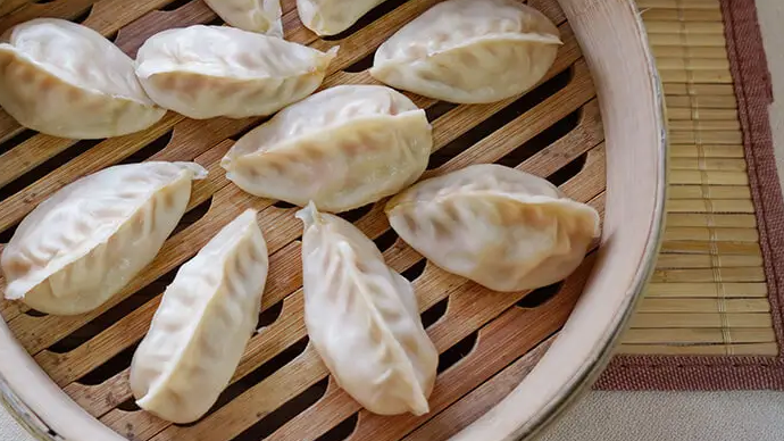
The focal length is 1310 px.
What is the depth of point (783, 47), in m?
0.528
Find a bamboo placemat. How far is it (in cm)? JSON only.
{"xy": [701, 80], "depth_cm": 49.3}
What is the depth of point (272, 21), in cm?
45.4
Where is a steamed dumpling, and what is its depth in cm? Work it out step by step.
Pixel: (202, 324)
Edge pixels: (158, 414), (256, 214)
Apparent size = sqrt((256 - 158)^2 + (414 - 214)^2) = 223 px
Physical size ≈ 7.0 cm
Distance = focal length * physical size / apparent size = 1310 * 7.0 / 223 = 41.1 cm
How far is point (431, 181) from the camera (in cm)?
43.4
